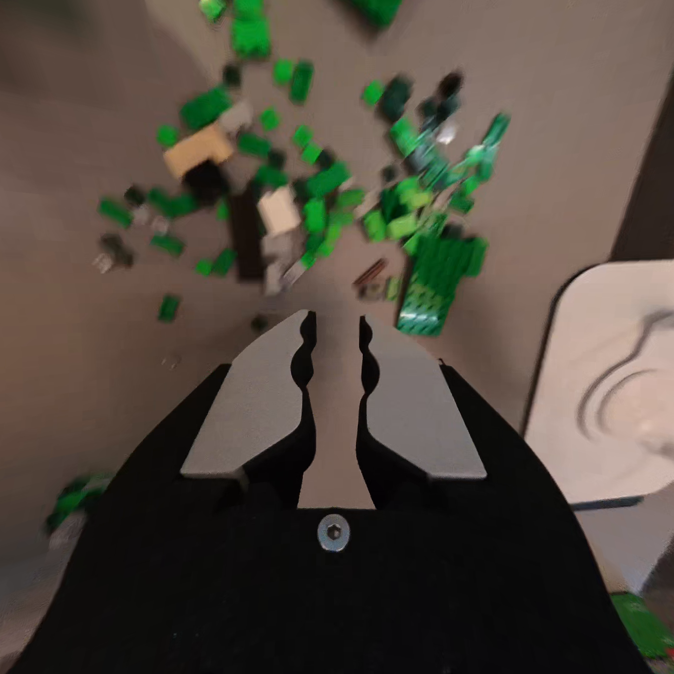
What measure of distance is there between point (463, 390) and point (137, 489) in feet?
0.279

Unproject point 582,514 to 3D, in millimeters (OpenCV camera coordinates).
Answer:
(250, 181, 288)

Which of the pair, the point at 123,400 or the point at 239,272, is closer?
the point at 239,272

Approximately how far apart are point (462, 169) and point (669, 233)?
159mm

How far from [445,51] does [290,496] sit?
31.3 cm

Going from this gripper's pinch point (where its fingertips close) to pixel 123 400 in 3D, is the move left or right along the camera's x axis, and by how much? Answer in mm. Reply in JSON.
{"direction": "left", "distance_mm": 151}

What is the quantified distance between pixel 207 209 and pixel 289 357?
0.121 metres

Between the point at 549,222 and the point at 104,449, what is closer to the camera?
the point at 549,222

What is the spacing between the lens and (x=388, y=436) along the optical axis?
71mm

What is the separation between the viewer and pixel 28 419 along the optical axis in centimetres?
19.8

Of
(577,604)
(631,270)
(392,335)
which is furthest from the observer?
(631,270)

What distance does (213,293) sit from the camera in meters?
0.181

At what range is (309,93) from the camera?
0.490ft

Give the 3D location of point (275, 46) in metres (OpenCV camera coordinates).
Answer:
(-0.031, -0.146, 0.142)

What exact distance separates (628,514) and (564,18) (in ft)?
1.389

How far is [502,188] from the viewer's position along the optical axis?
0.174 m

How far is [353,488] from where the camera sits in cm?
24.9

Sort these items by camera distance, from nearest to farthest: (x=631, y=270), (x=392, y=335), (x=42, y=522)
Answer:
(x=392, y=335)
(x=631, y=270)
(x=42, y=522)

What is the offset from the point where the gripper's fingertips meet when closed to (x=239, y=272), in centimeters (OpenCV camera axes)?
(-6.0, -3.0, 3.0)

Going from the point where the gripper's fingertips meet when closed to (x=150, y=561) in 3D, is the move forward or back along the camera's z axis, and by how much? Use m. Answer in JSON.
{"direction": "back", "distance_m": 0.098}

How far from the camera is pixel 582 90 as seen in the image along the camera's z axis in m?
0.160

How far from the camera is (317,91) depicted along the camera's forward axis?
0.490ft

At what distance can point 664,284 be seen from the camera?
20.1 cm

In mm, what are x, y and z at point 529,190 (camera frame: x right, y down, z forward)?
(120, -91, 176)

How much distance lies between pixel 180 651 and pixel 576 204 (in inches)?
10.19

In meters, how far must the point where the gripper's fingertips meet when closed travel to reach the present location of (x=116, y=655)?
0.122

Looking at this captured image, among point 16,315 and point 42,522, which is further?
point 42,522
